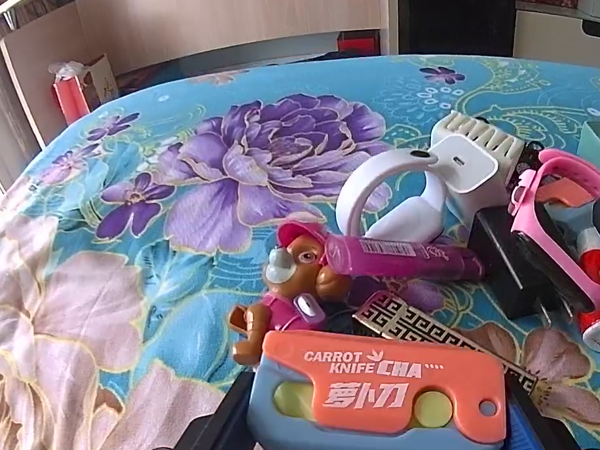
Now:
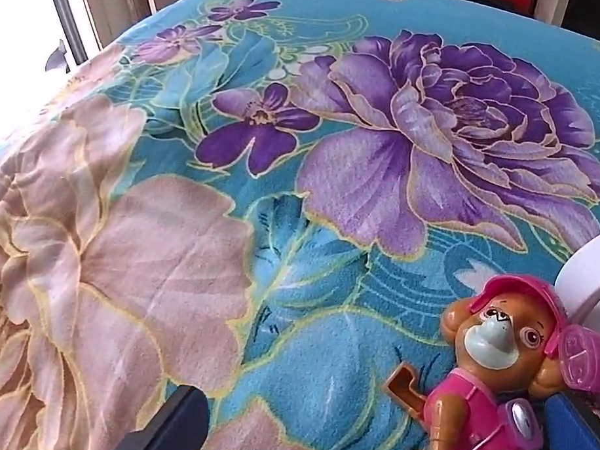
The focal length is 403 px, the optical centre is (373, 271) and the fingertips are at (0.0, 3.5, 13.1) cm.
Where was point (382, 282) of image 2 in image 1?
[225, 269]
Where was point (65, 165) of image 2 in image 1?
[8, 266]
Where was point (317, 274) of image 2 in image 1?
[183, 279]
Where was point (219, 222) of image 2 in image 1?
[118, 270]
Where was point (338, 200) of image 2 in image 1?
[192, 232]
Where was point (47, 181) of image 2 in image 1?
out of view
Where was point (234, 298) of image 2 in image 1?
[133, 308]
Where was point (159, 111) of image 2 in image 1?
[65, 213]
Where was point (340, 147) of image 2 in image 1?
[190, 200]
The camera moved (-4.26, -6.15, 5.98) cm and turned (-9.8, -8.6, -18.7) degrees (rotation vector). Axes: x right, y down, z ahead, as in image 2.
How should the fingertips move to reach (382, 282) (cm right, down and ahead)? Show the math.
In image 1: (225, 269)
Lens distortion: small
Corrected for the turn = (225, 269) rotated by (9.8, 8.6, 18.7) degrees = (306, 165)
Disparity in y = 165 - 282 = -117 px
Pixels from centre = 165 - 271 = -106 px
Depth = (focal length × move down - pixels from centre × move ahead) / disparity = (403 × (-6.15) - (-106) × 5.98) / (-117) = (-2478.45 - (-633.88)) / (-117) = -1844.57 / (-117) = 15.8 cm
Right of the camera = (x - centre x) × depth / focal length = (382 - 373) × 15.8 / 403 = 0.4 cm
Down from the camera = (y - centre y) × depth / focal length = (282 - 271) × 15.8 / 403 = 0.4 cm
Offset = (right, down, depth) - fingertips = (0.4, 0.4, 15.8) - (0.0, 3.5, 13.1) = (0.4, -3.1, 2.7) cm
Between the fingers? no
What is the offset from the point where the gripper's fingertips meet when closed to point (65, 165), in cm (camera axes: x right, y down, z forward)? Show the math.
In image 1: (8, 266)
Lens distortion: too large to triangulate
Depth ≈ 17.3 cm
Right of the camera ≈ -17.4 cm
Down from the camera ≈ -6.0 cm
Offset = (right, down, depth) - fingertips = (-17.4, -6.0, 17.3) - (0.0, 3.5, 13.1) = (-17.4, -9.5, 4.2) cm
Between the fingers? no
